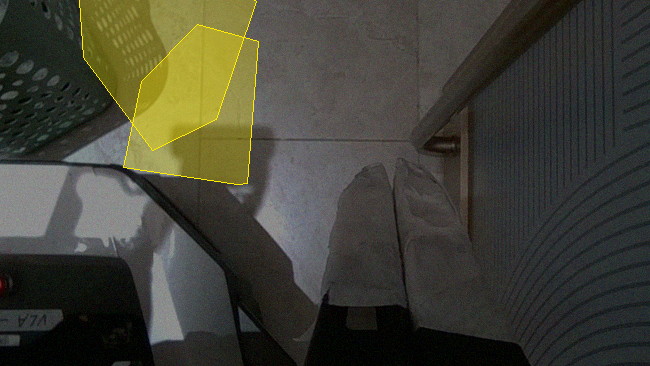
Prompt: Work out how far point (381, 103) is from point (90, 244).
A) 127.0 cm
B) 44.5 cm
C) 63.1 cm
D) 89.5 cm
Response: B

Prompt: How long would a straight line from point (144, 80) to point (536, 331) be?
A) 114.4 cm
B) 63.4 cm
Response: B

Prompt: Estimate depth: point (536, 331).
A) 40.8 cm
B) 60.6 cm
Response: A

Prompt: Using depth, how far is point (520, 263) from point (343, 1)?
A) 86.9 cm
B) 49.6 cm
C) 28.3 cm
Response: B

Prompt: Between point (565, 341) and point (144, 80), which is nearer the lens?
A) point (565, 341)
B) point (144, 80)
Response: A

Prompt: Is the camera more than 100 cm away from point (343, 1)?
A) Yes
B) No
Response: B

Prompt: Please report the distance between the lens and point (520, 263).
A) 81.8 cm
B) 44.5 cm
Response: B

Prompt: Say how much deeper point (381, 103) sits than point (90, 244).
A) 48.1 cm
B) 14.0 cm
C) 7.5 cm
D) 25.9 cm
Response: D

